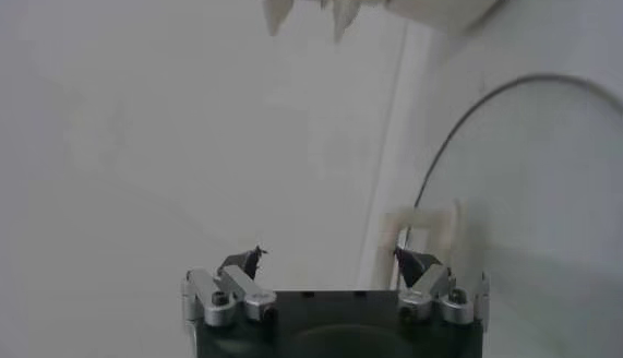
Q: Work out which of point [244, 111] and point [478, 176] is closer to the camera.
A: point [478, 176]
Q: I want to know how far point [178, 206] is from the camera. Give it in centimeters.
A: about 53.8 centimeters
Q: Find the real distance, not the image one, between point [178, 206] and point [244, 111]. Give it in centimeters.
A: about 17.6 centimeters
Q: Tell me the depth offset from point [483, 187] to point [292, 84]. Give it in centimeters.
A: about 28.3 centimeters
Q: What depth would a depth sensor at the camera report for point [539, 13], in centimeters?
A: about 25.4 centimeters
